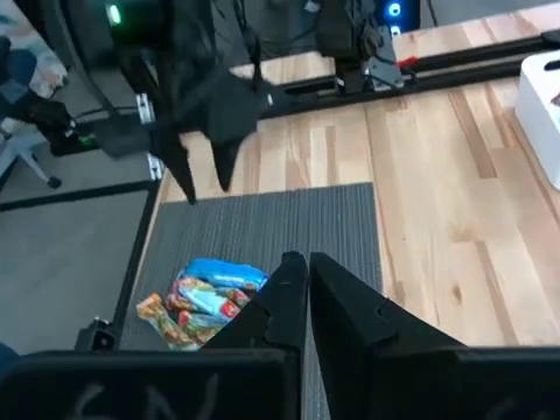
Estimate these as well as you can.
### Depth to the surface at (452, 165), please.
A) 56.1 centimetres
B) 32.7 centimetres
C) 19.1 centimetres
A

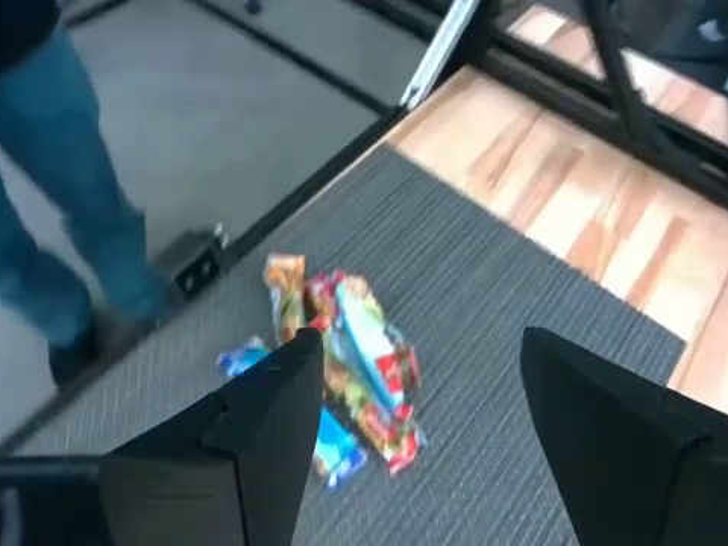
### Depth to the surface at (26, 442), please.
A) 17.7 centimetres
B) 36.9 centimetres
B

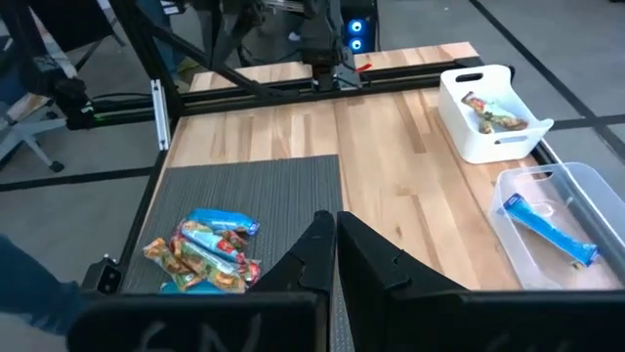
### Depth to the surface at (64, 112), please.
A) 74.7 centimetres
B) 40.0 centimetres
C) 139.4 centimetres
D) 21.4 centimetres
A

